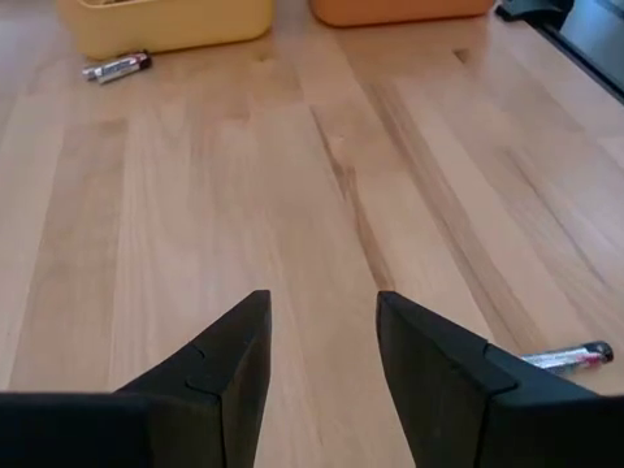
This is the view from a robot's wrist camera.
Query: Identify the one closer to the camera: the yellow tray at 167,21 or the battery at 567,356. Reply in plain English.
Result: The battery is nearer the lens.
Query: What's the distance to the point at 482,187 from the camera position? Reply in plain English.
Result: Close to 27.5 cm.
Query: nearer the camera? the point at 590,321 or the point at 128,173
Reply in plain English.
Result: The point at 590,321.
